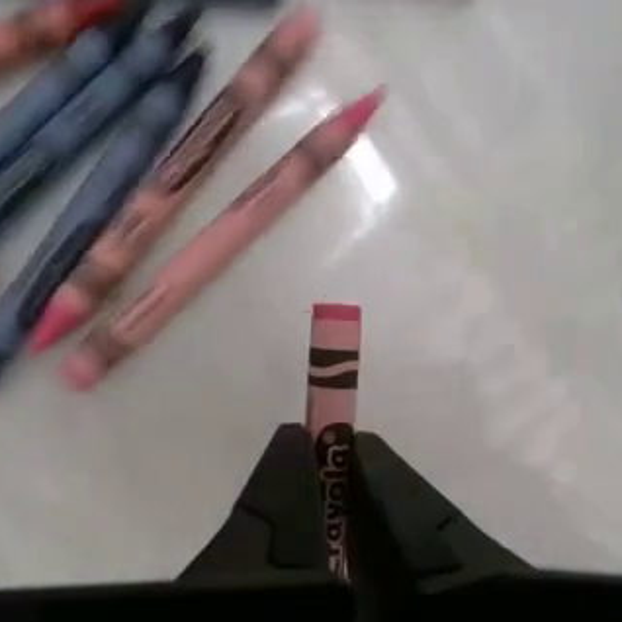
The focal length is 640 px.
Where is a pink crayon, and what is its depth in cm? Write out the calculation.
Position in the image: (257, 208)
Endpoints: (69, 384), (381, 94)
Apparent size = √((381 - 69)² + (384 - 94)²) = 426 px
Real size ≈ 9.0 cm
Distance = focal length × real size / apparent size = 640 × 9.0 / 426 = 13.5 cm
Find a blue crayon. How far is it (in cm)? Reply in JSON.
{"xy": [118, 87], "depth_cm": 12.8}
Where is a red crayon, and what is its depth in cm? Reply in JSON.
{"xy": [4, 42], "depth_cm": 12.8}
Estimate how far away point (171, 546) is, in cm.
13.7
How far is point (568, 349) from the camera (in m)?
0.14
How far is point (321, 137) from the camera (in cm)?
13.3
